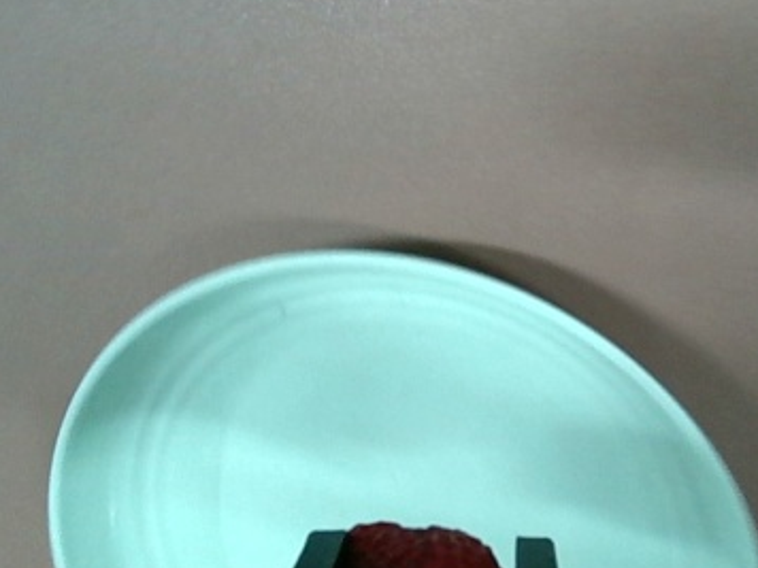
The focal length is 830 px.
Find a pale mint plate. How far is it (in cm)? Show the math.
Pixel: (301, 392)
Edges: (56, 458), (725, 466)
Size in the image = √((725 - 56)² + (466 - 458)²) = 669 px
Actual size ≈ 17.8 cm
Depth = focal length · actual size / size in the image = 830 · 17.8 / 669 = 22.1 cm
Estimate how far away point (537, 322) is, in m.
0.197
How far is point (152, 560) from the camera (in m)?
0.254
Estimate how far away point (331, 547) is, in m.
0.152
